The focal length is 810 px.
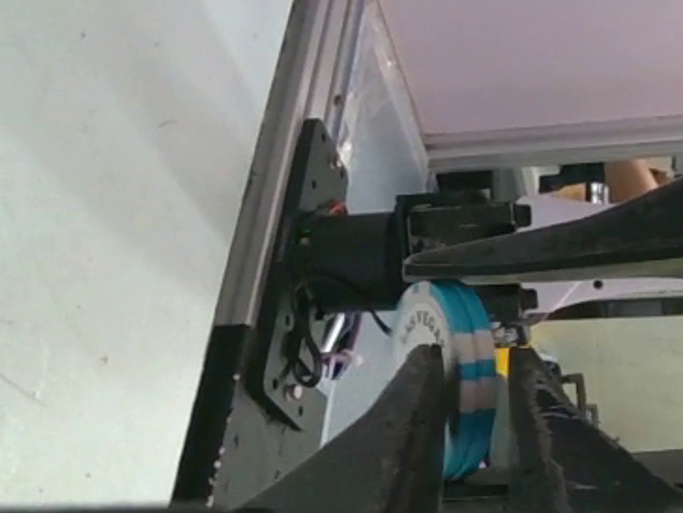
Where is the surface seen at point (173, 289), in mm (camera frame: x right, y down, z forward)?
(-77, 15, 398)

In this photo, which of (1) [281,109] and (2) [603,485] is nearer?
(2) [603,485]

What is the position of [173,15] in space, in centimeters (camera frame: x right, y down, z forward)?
(-8.0, -11.7, 41.1)

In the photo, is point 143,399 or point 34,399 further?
point 143,399

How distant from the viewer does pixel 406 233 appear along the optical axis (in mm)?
484

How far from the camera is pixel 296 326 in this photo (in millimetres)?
492

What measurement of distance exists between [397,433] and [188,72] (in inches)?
13.89

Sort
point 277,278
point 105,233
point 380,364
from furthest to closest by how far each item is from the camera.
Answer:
point 380,364
point 277,278
point 105,233

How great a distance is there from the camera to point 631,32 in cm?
70.5

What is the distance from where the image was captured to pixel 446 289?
0.498 ft

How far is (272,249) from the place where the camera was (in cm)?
48.5

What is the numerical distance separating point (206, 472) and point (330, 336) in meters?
0.149

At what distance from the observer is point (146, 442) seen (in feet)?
1.217

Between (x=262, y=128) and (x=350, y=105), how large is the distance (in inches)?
4.75

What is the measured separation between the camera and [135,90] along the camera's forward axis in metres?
0.379

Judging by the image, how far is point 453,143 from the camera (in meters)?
0.871

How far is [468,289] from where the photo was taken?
0.502 feet

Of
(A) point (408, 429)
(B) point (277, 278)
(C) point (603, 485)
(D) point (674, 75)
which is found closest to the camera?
(C) point (603, 485)

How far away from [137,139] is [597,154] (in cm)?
57.5

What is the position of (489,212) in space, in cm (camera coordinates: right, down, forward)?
(8.3, -2.4, 44.0)

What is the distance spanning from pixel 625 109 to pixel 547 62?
0.107 meters

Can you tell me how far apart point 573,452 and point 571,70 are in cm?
72.8

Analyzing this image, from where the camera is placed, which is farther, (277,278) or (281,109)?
(281,109)
